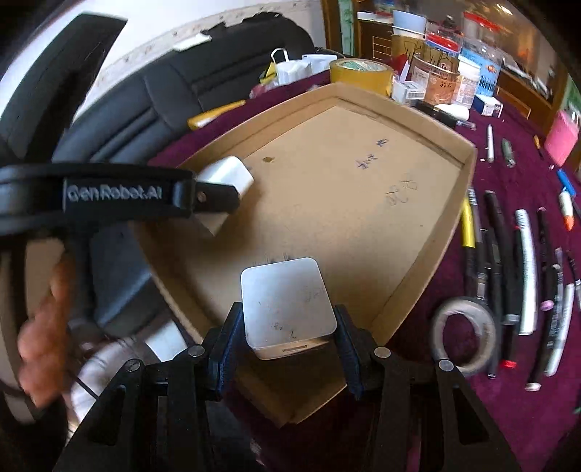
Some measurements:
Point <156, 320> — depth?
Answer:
That's 759 mm.
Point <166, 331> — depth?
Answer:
That's 856 mm.
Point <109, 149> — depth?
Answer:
That's 687 mm.
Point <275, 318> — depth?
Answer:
That's 106 mm.
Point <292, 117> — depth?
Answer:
That's 231 mm.
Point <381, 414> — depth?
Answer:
That's 47 mm.
